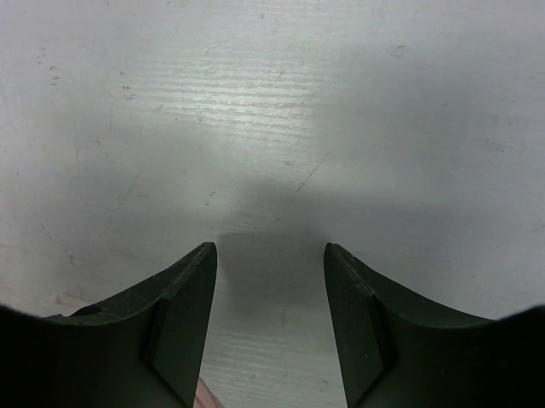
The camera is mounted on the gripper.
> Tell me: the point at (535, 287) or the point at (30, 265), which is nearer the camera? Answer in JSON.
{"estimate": "point at (535, 287)"}
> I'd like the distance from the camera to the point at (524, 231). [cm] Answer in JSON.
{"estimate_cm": 12.2}
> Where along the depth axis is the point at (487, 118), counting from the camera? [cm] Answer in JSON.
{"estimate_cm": 11.6}
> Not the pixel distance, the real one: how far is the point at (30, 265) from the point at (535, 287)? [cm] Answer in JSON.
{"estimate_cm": 23.2}
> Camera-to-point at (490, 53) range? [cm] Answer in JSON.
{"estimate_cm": 11.1}
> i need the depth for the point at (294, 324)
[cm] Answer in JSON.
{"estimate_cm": 15.1}
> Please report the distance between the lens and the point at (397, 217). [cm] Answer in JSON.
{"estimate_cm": 13.0}
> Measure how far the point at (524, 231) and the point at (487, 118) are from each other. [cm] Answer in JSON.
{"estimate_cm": 4.4}
